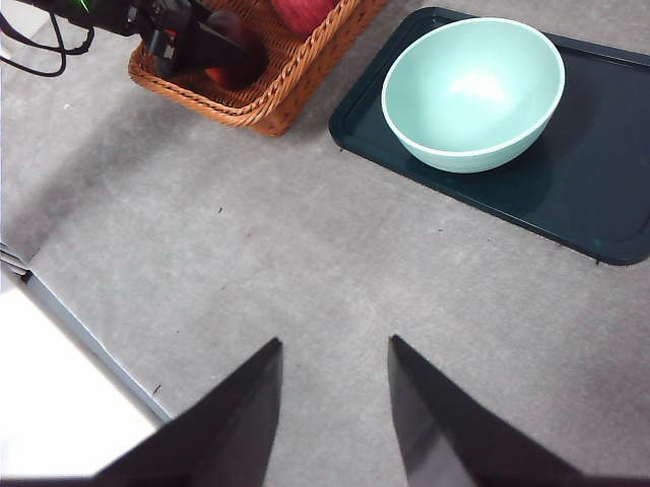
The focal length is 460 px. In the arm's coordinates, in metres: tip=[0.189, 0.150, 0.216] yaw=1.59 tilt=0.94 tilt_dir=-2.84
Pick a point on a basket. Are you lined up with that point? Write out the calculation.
Basket: pixel (267, 107)
Going straight down, the gripper lands at: (442, 439)
Gap right in the image ≈ -0.101 m
Gap up in the image ≈ 0.238 m
Image right, in the arm's axes = (cos(yaw), sin(yaw)) = (cos(1.59), sin(1.59)) = (-0.019, 1.000)
Image up, in the arm's axes = (-sin(yaw), cos(yaw)) = (-1.000, -0.019)
Move = gap right × image right + gap up × image up = -0.101 × (-0.019, 1.000) + 0.238 × (-1.000, -0.019) = (-0.236, -0.106) m
Goal = tip + move = (0.189, 0.150) + (-0.236, -0.106) = (-0.047, 0.044) m
Length of the move = √((-0.236)² + (-0.106)²) = 0.259 m
Lined up (within 0.02 m)? 0.259 ≥ 0.02, so no
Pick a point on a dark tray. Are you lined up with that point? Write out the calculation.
Dark tray: pixel (576, 188)
Going straight down, the gripper lands at: (442, 439)
Gap right in the image ≈ 0.109 m
Gap up in the image ≈ 0.157 m
Image right, in the arm's axes = (cos(yaw), sin(yaw)) = (cos(1.59), sin(1.59)) = (-0.019, 1.000)
Image up, in the arm's axes = (-sin(yaw), cos(yaw)) = (-1.000, -0.019)
Move = gap right × image right + gap up × image up = 0.109 × (-0.019, 1.000) + 0.157 × (-1.000, -0.019) = (-0.159, 0.106) m
Goal = tip + move = (0.189, 0.150) + (-0.159, 0.106) = (0.030, 0.256) m
Length of the move = √((-0.159)² + 0.106²) = 0.191 m
Lined up (within 0.02 m)? 0.191 ≥ 0.02, so no
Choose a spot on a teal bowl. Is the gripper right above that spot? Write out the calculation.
Teal bowl: pixel (472, 91)
Going straight down, the gripper lands at: (442, 439)
Gap right in the image ≈ 0.054 m
Gap up in the image ≈ 0.256 m
Image right, in the arm's axes = (cos(yaw), sin(yaw)) = (cos(1.59), sin(1.59)) = (-0.019, 1.000)
Image up, in the arm's axes = (-sin(yaw), cos(yaw)) = (-1.000, -0.019)
Move = gap right × image right + gap up × image up = 0.054 × (-0.019, 1.000) + 0.256 × (-1.000, -0.019) = (-0.257, 0.049) m
Goal = tip + move = (0.189, 0.150) + (-0.257, 0.049) = (-0.068, 0.199) m
Length of the move = √((-0.257)² + 0.049²) = 0.262 m
Lined up (within 0.02 m)? 0.262 ≥ 0.02, so no
